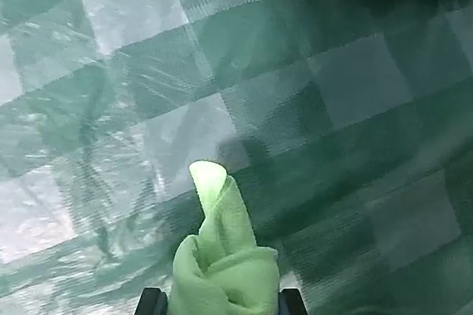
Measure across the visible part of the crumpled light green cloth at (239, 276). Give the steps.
True size ≈ 3.0 cm
Endpoints: (172, 266), (279, 283)
Size in pixels = √((279 − 172)² + (283 − 266)²) = 108 px
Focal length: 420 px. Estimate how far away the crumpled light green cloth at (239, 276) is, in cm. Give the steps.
Depth = focal length × true size ÷ size in pixels = 420 × 3.0 ÷ 108 = 11.7 cm
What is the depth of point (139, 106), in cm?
15.1
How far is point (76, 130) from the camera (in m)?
0.151
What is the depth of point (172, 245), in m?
0.151
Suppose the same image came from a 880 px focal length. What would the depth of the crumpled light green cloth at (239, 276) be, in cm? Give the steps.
Depth = focal length × true size ÷ size in pixels = 880 × 3.0 ÷ 108 = 24.4 cm
